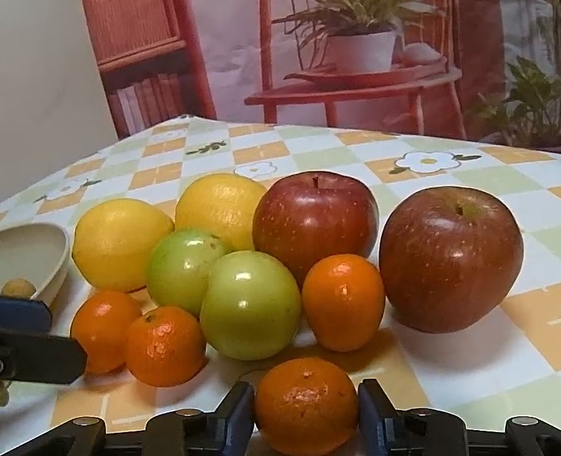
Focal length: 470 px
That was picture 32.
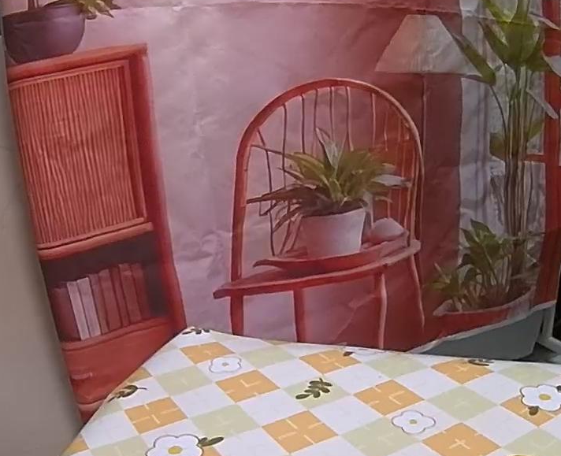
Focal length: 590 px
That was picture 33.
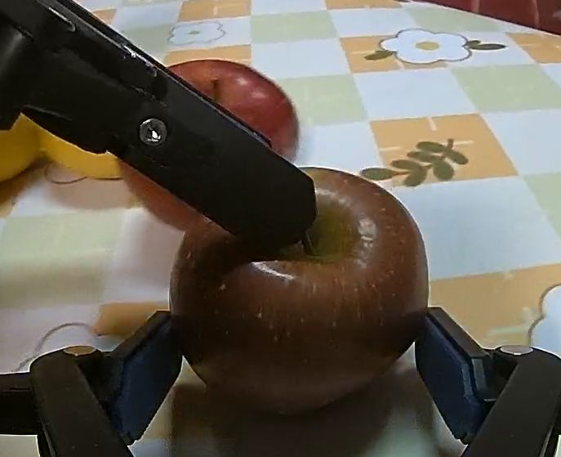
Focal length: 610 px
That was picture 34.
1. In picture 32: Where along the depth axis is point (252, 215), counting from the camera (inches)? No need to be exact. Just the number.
10
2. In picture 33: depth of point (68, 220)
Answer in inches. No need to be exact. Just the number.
34
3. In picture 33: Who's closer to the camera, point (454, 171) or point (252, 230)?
point (252, 230)
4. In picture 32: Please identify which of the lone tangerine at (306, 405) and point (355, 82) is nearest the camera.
lone tangerine at (306, 405)
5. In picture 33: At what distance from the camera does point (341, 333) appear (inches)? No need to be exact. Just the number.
46
